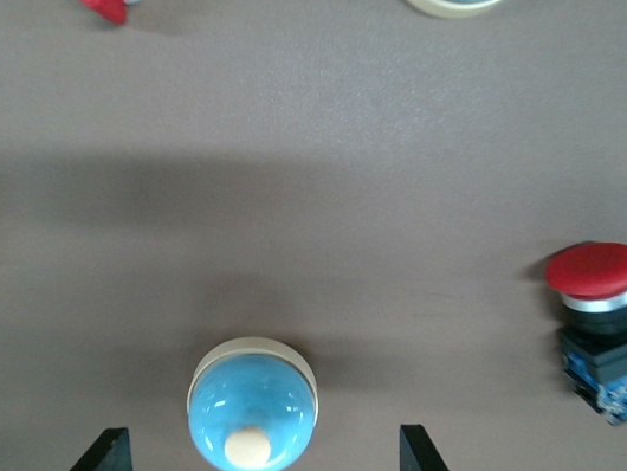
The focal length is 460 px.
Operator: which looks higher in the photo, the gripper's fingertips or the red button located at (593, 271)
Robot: the red button located at (593, 271)
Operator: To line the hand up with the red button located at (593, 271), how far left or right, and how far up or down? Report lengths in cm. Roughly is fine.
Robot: 14 centimeters to the right; 5 centimeters up
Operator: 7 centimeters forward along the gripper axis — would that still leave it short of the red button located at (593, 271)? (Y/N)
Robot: N
